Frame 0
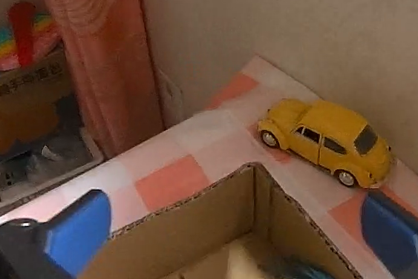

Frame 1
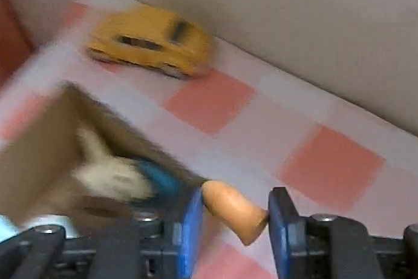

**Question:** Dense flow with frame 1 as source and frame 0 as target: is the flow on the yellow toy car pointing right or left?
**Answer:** Right.

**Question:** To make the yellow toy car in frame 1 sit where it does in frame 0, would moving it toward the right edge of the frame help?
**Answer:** Yes.

